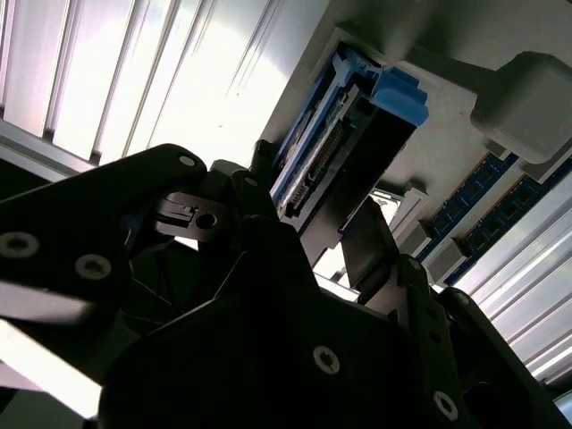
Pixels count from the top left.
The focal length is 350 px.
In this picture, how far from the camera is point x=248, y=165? Somewhere near 28.9 centimetres.
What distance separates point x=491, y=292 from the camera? It's about 33.8 centimetres away.
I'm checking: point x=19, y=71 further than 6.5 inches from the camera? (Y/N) Y.
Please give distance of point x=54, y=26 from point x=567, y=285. Around 47.9 centimetres.
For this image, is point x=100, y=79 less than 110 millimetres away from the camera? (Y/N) N.
